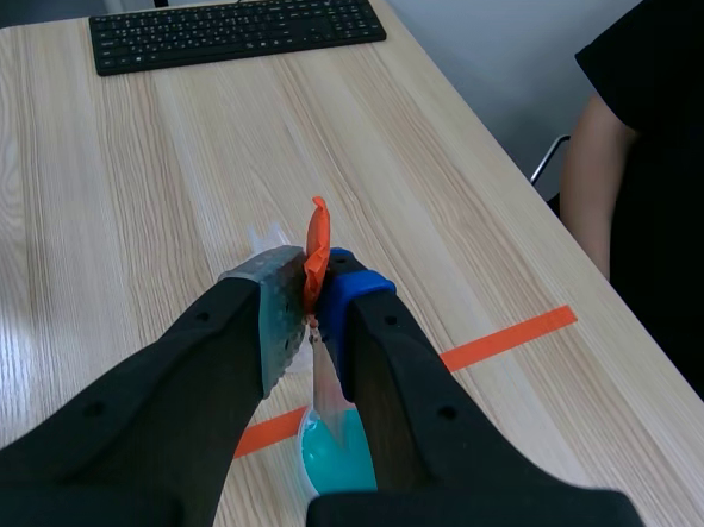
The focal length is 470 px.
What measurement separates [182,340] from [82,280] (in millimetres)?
445

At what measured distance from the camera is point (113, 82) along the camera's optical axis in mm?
610

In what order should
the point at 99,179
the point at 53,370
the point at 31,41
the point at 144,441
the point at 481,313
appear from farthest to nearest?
the point at 31,41 > the point at 99,179 > the point at 481,313 > the point at 53,370 > the point at 144,441

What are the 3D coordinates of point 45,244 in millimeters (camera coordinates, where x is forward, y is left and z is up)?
(474, 313, 20)

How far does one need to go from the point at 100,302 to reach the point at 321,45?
480mm

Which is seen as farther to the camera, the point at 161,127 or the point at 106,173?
the point at 161,127

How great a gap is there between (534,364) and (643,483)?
0.438 ft

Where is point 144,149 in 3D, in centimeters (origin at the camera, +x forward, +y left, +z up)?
(55.5, 24.8, 13.7)

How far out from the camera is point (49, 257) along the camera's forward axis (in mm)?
467

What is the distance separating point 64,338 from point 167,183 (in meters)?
0.199

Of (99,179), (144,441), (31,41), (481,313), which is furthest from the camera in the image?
(31,41)

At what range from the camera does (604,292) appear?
20.20 inches

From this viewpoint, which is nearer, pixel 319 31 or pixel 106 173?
pixel 106 173

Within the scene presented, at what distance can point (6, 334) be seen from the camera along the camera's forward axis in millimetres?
422

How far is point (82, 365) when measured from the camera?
16.30 inches

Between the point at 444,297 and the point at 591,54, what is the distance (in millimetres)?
415

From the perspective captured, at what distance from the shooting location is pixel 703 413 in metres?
0.450

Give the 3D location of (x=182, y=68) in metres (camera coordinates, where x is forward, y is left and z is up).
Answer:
(0.639, 0.234, 0.271)

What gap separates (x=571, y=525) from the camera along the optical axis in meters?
0.043

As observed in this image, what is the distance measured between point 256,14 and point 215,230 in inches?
15.46

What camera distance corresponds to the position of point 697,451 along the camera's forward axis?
428mm

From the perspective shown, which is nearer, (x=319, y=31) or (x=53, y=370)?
(x=53, y=370)

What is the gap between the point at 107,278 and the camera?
46.2 cm
